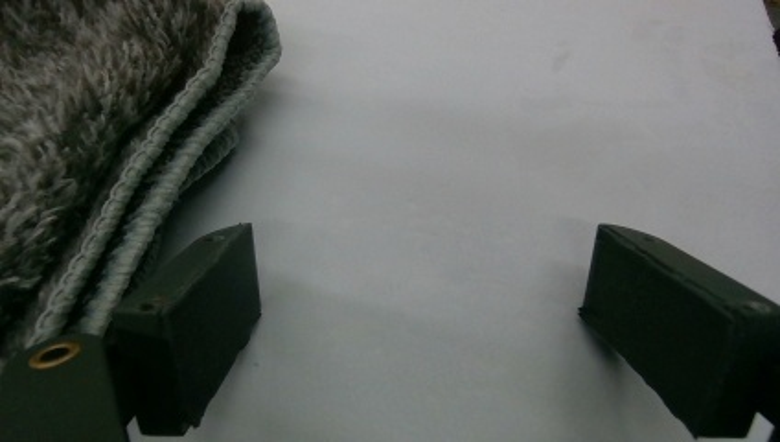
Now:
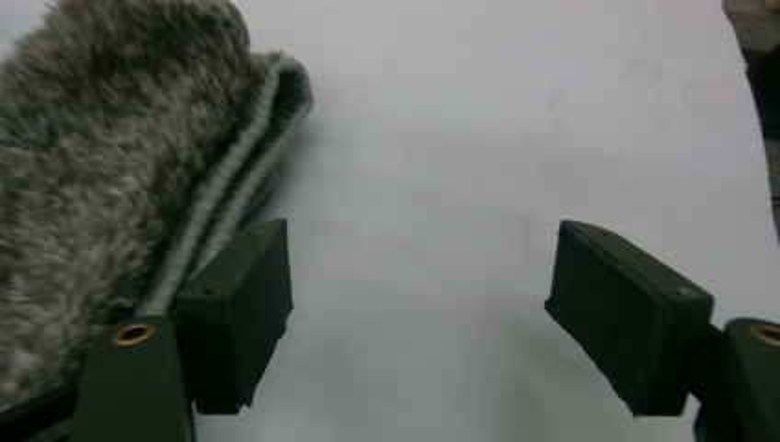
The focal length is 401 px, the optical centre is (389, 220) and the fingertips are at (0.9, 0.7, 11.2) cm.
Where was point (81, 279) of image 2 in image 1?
out of view
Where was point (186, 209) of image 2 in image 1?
[114, 168]
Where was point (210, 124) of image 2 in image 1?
[145, 65]
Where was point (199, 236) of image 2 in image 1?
[126, 201]
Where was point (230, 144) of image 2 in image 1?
[174, 93]
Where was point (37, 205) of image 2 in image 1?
out of view
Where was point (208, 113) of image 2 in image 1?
[143, 51]
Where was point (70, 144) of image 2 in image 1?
out of view
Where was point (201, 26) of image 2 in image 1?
out of view
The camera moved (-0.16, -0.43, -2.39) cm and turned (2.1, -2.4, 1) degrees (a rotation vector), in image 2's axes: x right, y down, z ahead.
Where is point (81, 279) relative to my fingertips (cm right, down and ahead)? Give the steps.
Match in image 1: out of view, so can't triangulate
Depth ≈ 10.1 cm
Right of the camera = (x - centre x) * depth / focal length = (81 - 389) * 10.1 / 401 = -7.8 cm
Down from the camera = (y - centre y) * depth / focal length = (279 - 220) * 10.1 / 401 = 1.5 cm
From the fingertips = (right, down, depth) - fingertips = (-7.8, 1.5, 10.1) - (0.9, 0.7, 11.2) = (-8.7, 0.8, -1.1) cm
If I closed now, would that point be between the fingertips? no
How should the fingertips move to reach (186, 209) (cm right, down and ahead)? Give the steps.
Match in image 1: (114, 168)
Lens distortion: small
Without the rotation = (114, 168) rotated by (-2.1, 2.4, -1) degrees = (138, 189)
Disparity in x = 138 - 186 = -48 px
Pixels from centre = 138 - 389 = -251 px
Depth = (focal length * move right - pixels from centre * move ahead) / disparity = (401 * (-0.16) - (-251) * (-2.39)) / (-48) = (-64.16 - 599.89) / (-48) = -664.05 / (-48) = 13.8 cm
Right of the camera = (x - centre x) * depth / focal length = (186 - 389) * 13.8 / 401 = -7.0 cm
Down from the camera = (y - centre y) * depth / focal length = (209 - 220) * 13.8 / 401 = -0.4 cm
From the fingertips = (right, down, depth) - fingertips = (-7.0, -0.4, 13.8) - (0.9, 0.7, 11.2) = (-7.9, -1.1, 2.6) cm
If I closed now, would that point be between the fingertips? no
